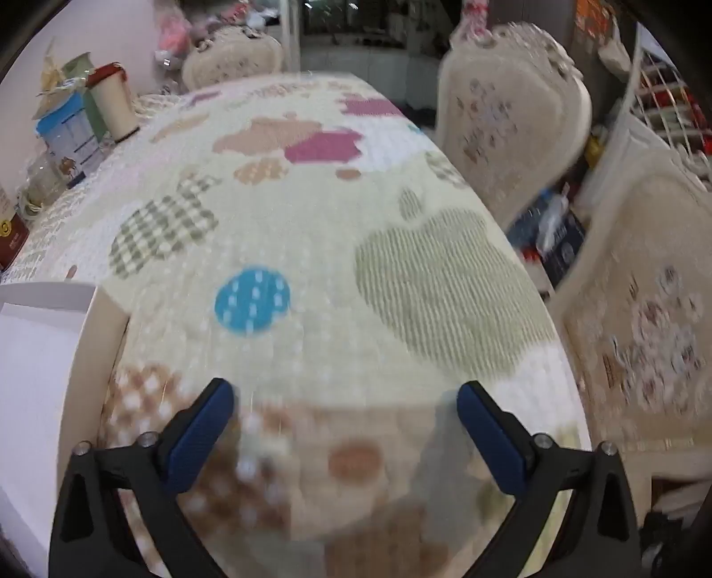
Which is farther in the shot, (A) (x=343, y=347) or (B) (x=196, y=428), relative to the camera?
(A) (x=343, y=347)

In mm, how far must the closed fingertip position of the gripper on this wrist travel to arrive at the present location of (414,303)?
52

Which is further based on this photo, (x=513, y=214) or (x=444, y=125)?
(x=444, y=125)

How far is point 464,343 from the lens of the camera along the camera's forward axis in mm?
124

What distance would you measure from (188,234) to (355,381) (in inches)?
5.97

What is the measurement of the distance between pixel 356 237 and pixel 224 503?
0.158 m

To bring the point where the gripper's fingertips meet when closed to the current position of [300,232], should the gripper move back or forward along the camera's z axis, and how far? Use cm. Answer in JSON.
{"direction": "forward", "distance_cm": 3.6}

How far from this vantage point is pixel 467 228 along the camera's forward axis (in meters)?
0.167

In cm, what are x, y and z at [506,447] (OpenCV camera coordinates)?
(5.0, 4.4, 6.5)

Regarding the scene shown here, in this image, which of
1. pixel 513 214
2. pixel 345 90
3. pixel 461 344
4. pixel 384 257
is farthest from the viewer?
pixel 513 214

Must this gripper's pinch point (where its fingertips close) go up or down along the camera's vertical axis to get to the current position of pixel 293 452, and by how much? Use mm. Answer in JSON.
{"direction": "down", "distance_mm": 24}

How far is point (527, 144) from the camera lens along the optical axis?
0.376 meters

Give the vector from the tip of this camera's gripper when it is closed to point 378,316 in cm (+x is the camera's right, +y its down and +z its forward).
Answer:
(1.6, -3.0, 0.4)

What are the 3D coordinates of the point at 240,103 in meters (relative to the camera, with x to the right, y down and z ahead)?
(-0.183, -0.355, 0.360)

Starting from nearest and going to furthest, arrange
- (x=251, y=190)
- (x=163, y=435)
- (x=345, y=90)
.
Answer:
(x=163, y=435), (x=251, y=190), (x=345, y=90)

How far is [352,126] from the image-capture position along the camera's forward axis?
0.264 m

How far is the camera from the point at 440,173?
20.6 cm

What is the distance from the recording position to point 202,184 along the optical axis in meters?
0.204

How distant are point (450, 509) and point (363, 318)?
0.099m

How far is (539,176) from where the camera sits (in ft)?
1.235

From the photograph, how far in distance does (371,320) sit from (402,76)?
331.3 centimetres

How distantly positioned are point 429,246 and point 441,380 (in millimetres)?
83

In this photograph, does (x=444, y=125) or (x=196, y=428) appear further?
(x=444, y=125)

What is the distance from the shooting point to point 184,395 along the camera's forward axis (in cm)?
10.9

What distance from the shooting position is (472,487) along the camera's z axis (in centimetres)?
8.7

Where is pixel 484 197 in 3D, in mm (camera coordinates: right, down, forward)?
(338, -257, 556)

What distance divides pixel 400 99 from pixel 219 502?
11.341 feet
